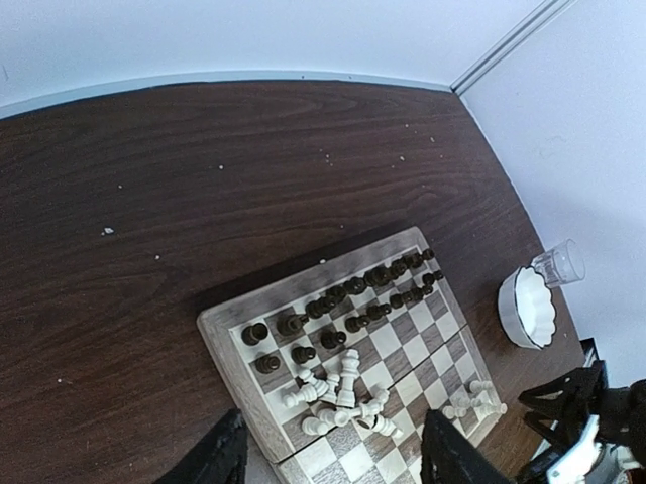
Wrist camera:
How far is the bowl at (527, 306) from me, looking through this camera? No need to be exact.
About 21 in from the camera.
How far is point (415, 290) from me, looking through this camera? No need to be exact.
About 15 in from the camera.
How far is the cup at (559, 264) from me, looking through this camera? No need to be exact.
About 21 in from the camera.
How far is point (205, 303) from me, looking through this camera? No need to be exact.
About 12 in from the camera.
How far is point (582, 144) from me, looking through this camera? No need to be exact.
About 22 in from the camera.
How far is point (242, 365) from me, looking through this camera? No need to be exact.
About 10 in from the camera.
